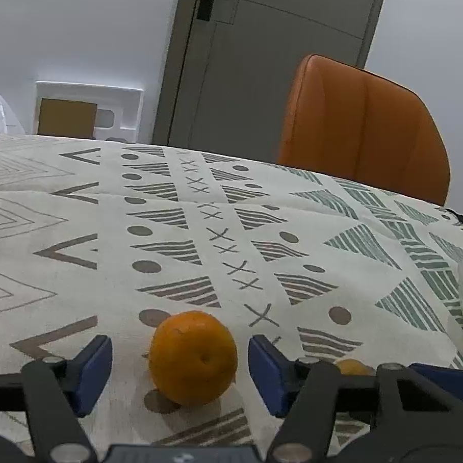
- the big orange width estimate: 4.0cm
